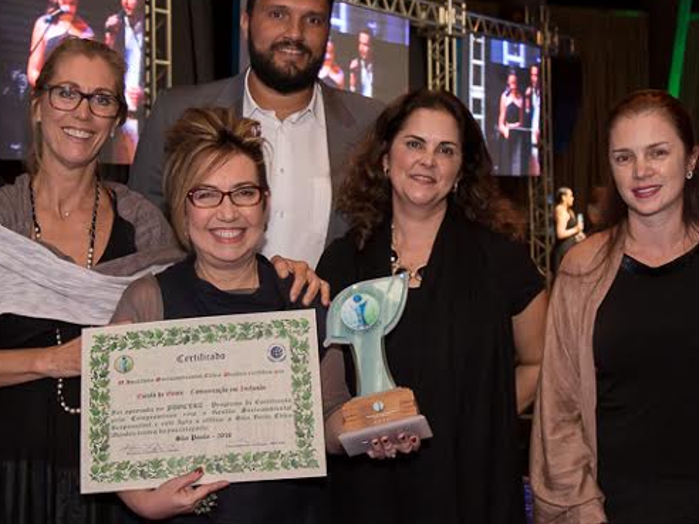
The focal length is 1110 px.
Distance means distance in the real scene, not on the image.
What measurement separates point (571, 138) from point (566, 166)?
0.42 m

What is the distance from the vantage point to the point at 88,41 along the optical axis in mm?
2381

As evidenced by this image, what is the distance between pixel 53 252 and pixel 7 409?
320 millimetres

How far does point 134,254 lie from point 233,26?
7.13 m

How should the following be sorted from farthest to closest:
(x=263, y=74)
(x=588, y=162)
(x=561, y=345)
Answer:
(x=588, y=162) > (x=263, y=74) > (x=561, y=345)

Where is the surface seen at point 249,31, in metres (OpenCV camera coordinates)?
(-0.28, -0.65, 3.12)

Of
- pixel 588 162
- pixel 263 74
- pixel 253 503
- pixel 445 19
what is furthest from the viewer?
pixel 588 162

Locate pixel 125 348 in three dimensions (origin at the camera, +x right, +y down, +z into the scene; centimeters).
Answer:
(-40, 16, 201)

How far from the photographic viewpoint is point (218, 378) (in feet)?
6.63

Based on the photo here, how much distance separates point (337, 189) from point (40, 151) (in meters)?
0.75

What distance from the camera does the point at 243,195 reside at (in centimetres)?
214

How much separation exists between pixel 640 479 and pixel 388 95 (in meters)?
8.34

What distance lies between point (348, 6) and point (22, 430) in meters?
8.14

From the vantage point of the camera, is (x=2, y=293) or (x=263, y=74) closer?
(x=2, y=293)

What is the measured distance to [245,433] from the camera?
2.03 meters

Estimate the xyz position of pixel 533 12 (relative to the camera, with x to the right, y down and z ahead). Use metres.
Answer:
(2.31, -3.14, 13.77)

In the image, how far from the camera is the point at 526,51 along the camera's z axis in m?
13.0

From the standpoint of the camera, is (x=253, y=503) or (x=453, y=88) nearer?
(x=253, y=503)

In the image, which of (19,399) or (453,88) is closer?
(19,399)

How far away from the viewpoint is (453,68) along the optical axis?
11590mm

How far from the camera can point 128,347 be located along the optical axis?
201cm

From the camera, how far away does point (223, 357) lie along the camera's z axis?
202 cm

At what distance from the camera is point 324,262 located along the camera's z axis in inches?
103
